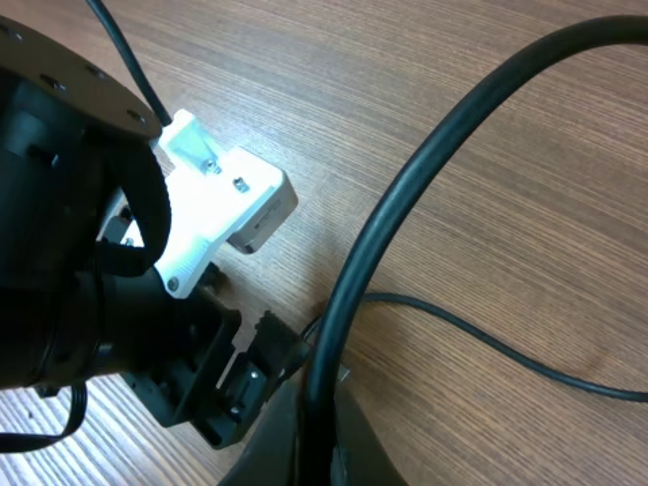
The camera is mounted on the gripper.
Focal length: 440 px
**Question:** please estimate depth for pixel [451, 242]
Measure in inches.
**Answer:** 11.9 in.

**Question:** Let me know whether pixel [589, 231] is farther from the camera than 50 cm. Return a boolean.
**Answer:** False

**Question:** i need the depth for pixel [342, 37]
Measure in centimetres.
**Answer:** 36.8 cm.

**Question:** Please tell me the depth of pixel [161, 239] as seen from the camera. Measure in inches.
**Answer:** 6.5 in.

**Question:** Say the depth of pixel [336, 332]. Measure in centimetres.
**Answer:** 8.2 cm.

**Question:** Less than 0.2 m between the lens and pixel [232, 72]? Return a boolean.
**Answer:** False

